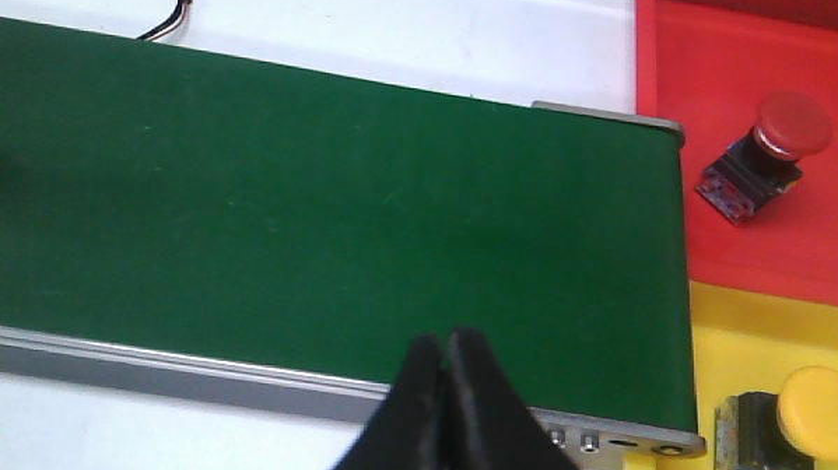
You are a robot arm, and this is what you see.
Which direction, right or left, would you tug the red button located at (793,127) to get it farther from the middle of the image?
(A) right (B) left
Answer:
(A) right
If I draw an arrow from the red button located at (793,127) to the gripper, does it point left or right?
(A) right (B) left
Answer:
(B) left
